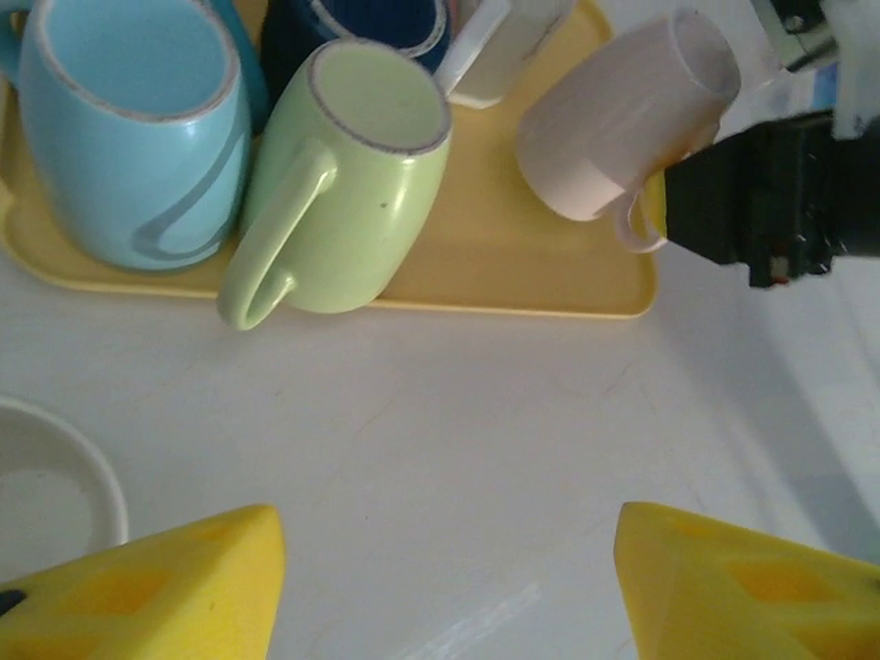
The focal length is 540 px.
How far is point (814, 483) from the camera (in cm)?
43.0
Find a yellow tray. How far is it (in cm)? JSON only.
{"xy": [495, 282], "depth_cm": 33.7}
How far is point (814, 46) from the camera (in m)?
0.211
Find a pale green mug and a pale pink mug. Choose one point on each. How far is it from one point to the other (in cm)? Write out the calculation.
Pale green mug: at (345, 180), depth ~ 19.6 cm
Pale pink mug: at (619, 124), depth ~ 26.7 cm
Offset in the image plane ~ 13.2 cm
Depth offset = 26.7 - 19.6 = 7.1 cm
Total distance = sqrt(offset in the image plane**2 + depth offset**2) = sqrt(13.2**2 + 7.1**2) = 15.0 cm
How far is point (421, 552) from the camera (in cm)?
27.8
